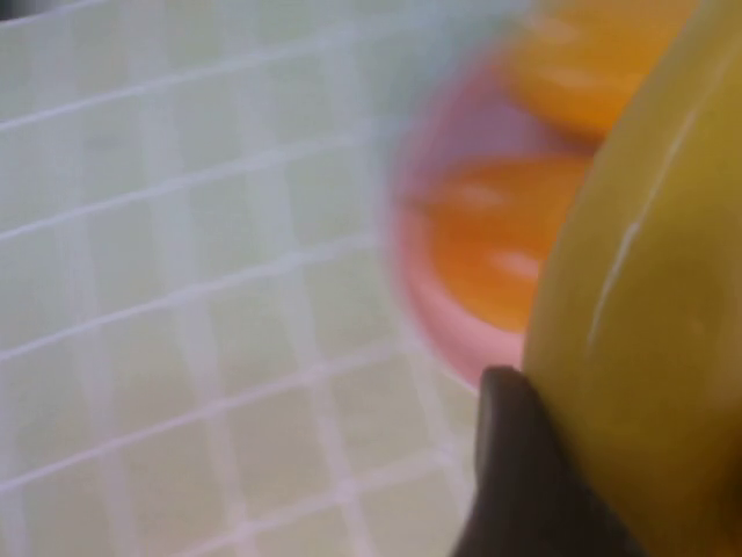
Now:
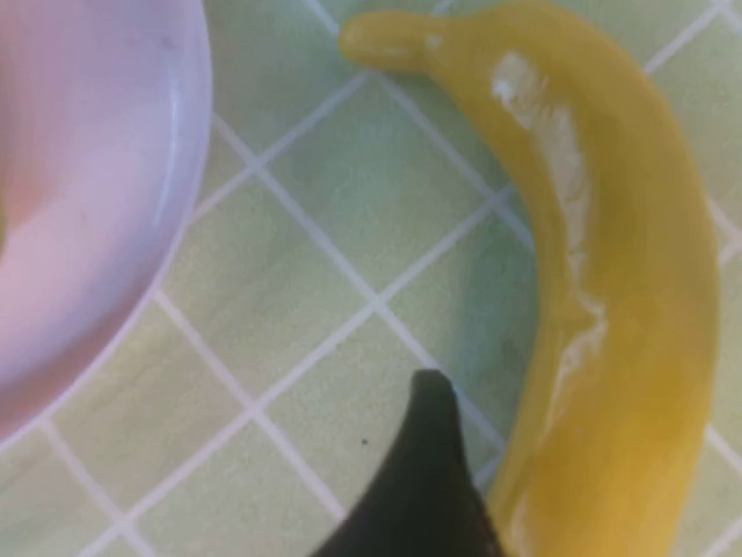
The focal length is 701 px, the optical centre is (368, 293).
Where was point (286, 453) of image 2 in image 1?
out of view
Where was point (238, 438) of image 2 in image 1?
out of view
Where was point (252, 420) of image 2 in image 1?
out of view
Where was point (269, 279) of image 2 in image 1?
out of view
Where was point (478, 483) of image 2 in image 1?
on the gripper
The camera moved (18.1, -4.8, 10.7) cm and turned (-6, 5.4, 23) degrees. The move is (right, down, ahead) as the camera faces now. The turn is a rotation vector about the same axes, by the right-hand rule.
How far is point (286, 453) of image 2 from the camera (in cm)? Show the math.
Match in image 1: out of view, so can't triangulate
Estimated depth: about 18.3 cm
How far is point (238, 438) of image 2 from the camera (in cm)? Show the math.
Match in image 1: out of view, so can't triangulate
Estimated depth: about 18.3 cm
